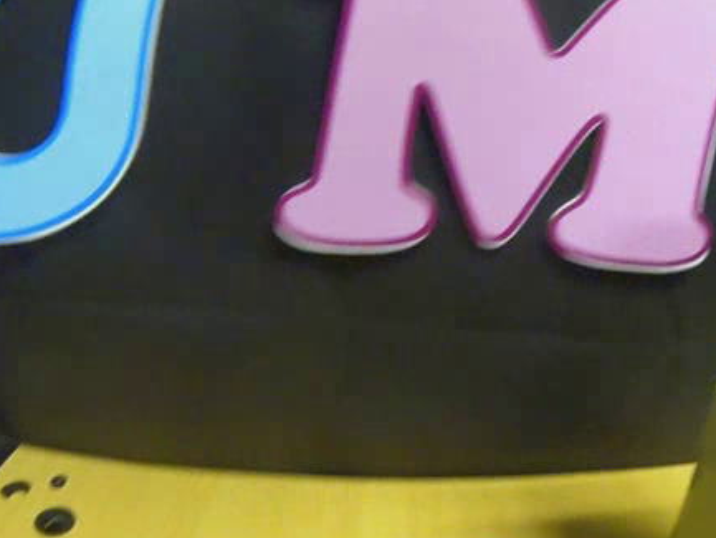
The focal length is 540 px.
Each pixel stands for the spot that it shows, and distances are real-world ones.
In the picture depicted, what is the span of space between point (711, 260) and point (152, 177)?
0.484m

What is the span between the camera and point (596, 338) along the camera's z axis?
444 millimetres

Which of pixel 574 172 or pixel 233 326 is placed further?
pixel 233 326

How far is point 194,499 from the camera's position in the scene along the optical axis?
0.554 meters

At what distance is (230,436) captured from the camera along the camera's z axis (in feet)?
1.793

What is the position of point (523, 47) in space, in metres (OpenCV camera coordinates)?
(0.109, -0.194, 0.362)

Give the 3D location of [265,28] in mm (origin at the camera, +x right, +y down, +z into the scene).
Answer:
(-86, -208, 373)

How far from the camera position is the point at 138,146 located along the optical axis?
400 millimetres

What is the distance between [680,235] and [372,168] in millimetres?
263

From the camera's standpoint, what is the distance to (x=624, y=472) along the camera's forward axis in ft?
1.901

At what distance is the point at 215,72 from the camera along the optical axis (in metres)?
0.384

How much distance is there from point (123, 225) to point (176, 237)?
52 millimetres

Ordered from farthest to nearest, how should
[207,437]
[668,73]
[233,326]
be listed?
[207,437]
[233,326]
[668,73]

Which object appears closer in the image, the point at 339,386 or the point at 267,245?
the point at 267,245

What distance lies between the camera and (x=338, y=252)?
16.80 inches

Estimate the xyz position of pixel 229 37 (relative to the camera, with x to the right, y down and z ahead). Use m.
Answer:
(-0.115, -0.203, 0.375)

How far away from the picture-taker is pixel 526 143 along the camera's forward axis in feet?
1.263

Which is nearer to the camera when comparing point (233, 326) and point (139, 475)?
point (233, 326)

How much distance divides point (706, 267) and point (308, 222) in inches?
13.58

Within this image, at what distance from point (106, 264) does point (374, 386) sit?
0.922 ft

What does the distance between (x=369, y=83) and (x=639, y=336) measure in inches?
13.59

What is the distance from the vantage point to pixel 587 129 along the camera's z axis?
1.226 feet

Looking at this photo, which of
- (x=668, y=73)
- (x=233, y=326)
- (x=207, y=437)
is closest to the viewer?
(x=668, y=73)
